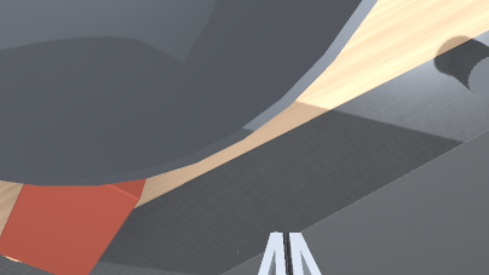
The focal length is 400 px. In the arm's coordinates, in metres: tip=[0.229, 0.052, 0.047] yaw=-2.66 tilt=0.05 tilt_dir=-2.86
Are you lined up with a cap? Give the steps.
Cap: pixel (479, 67)
Going straight down, the gripper lands at: (271, 141)
Error right in the image ~ 0.076 m
Error up in the image ~ 0.042 m
Image right, in the arm's axes = (cos(yaw), sin(yaw)) = (cos(-2.66), sin(-2.66)) = (-0.886, -0.463)
Image up, in the arm's axes = (-sin(yaw), cos(yaw)) = (0.463, -0.886)
Move = error right * image right + error up * image up = 0.076 * (-0.886, -0.463) + 0.042 * (0.463, -0.886) = (-0.048, -0.072) m
Target = tip + move = (0.229, 0.052) + (-0.048, -0.072) = (0.181, -0.020) m
Length of the move = sqrt((-0.048)**2 + (-0.072)**2) = 0.087 m
Lined up (within 0.02 m)? 0.087 >= 0.02, so no
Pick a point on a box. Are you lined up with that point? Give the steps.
Box: pixel (67, 225)
Going straight down, the gripper lands at: (271, 141)
Error right in the image ~ -0.092 m
Error up in the image ~ -0.024 m
Image right, in the arm's axes = (cos(yaw), sin(yaw)) = (cos(-2.66), sin(-2.66)) = (-0.886, -0.463)
Image up, in the arm's axes = (-sin(yaw), cos(yaw)) = (0.463, -0.886)
Move = error right * image right + error up * image up = -0.092 * (-0.886, -0.463) + (-0.024) * (0.463, -0.886) = (0.070, 0.064) m
Target = tip + move = (0.229, 0.052) + (0.070, 0.064) = (0.299, 0.116) m
Length of the move = sqrt(0.070**2 + 0.064**2) = 0.095 m
Lined up (within 0.02 m)? 0.095 >= 0.02, so no
